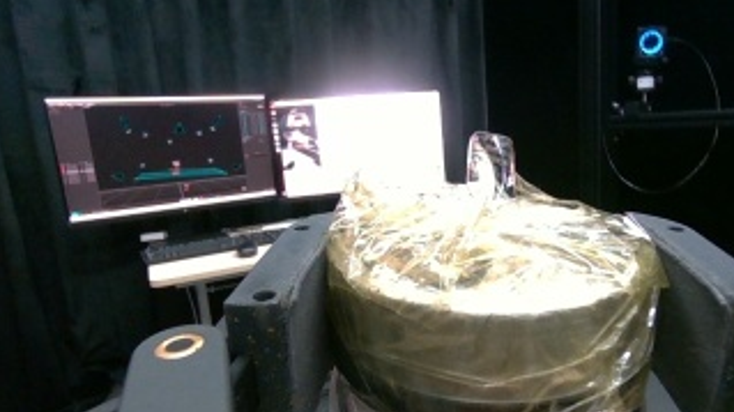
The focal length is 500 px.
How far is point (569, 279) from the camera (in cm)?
7.4
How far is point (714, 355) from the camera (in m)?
0.074
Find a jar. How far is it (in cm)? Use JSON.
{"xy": [486, 314], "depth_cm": 6.7}
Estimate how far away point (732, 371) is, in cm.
7.1
